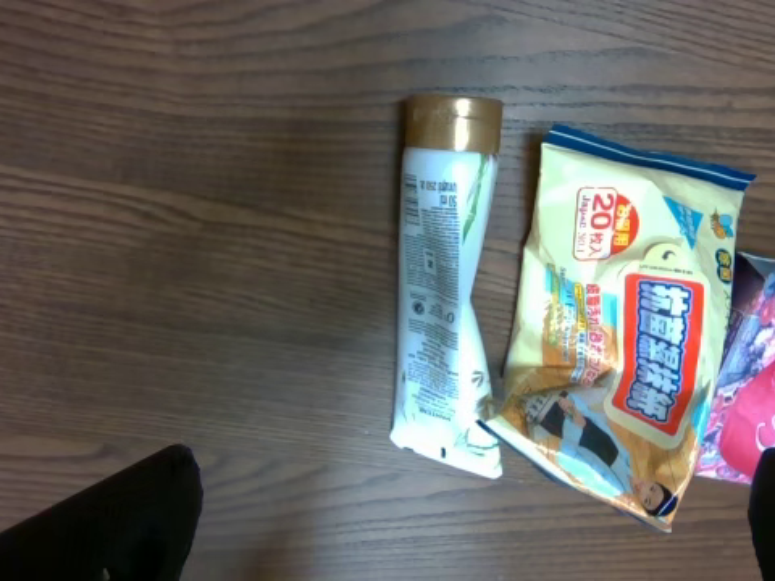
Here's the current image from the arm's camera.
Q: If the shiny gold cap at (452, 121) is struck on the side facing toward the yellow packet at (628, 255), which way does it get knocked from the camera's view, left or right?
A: left
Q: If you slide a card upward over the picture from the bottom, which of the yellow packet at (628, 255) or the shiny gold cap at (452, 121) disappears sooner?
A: the yellow packet
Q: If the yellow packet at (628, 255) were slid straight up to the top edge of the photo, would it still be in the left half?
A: no
